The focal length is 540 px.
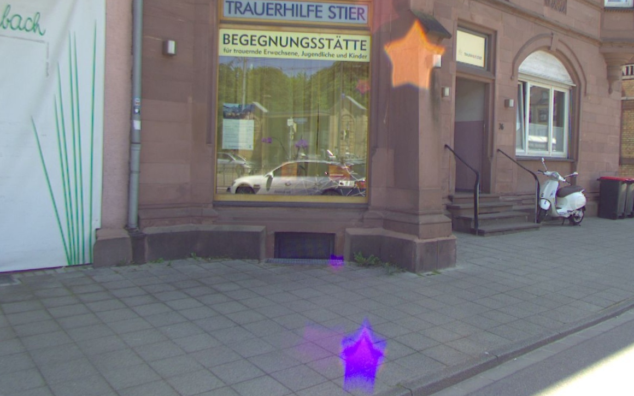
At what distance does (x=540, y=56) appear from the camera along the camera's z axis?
40.6 feet

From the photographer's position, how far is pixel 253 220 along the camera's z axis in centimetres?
710

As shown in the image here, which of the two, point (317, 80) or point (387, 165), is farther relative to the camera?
point (317, 80)

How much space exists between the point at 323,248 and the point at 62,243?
10.2 feet

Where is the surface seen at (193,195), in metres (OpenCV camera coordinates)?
(-1.59, -0.04, 7.13)

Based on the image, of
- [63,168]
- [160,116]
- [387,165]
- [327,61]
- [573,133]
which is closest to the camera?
[63,168]

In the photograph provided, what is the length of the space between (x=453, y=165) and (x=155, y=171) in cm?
581

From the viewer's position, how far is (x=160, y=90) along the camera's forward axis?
6.76 metres

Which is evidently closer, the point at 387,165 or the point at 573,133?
the point at 387,165

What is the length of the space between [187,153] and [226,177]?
2.94ft

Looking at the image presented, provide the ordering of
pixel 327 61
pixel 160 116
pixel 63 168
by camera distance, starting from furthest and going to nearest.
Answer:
pixel 327 61, pixel 160 116, pixel 63 168

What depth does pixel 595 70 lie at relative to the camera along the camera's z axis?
1376cm

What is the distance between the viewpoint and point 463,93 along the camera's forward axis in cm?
1175

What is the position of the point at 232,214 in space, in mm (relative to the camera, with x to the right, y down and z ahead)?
(-1111, 213, 7199)

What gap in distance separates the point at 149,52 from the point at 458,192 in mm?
6594

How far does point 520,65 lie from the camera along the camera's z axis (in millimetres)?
11828

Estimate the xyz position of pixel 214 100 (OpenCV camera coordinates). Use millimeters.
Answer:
(-1349, -1247, 7189)

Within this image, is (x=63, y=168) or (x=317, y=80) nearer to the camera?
(x=63, y=168)

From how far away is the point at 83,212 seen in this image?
6.33 m

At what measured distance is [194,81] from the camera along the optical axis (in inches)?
277

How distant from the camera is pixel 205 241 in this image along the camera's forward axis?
22.9ft

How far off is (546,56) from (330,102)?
292 inches

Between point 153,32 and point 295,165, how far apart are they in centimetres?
246
